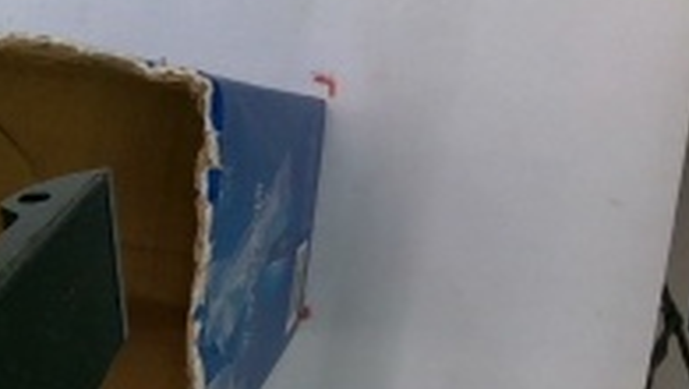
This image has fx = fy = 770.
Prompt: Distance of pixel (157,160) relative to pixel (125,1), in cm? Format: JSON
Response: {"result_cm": 6.9}

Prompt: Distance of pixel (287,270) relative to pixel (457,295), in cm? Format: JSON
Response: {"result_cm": 8.6}

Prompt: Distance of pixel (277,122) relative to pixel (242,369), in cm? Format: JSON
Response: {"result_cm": 6.9}

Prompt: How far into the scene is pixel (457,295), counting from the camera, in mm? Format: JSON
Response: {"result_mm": 319}

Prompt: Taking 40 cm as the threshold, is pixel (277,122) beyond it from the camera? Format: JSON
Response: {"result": false}

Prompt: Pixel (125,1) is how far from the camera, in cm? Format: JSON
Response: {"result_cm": 32.5}

